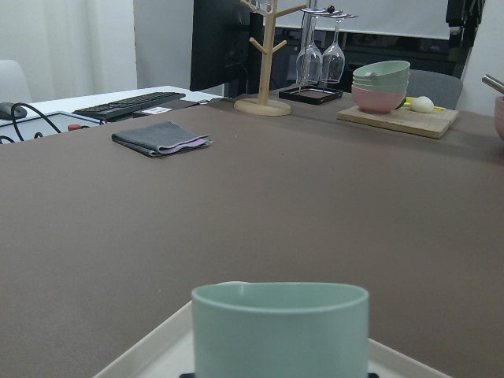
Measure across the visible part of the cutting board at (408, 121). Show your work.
Actual size: about 26.2 cm
Edge pixels: (337, 118), (449, 124)
Size in the image = sqrt((449 - 337)^2 + (124 - 118)^2) = 112 px
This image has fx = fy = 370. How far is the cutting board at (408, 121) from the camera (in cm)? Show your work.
Depth = focal length * actual size / size in the image = 370 * 26.2 / 112 = 86.6 cm
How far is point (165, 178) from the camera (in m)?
0.496
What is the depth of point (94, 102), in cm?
128.1
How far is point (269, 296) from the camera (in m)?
0.192
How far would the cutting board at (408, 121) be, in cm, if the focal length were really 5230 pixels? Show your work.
Depth = focal length * actual size / size in the image = 5230 * 26.2 / 112 = 1223.4 cm
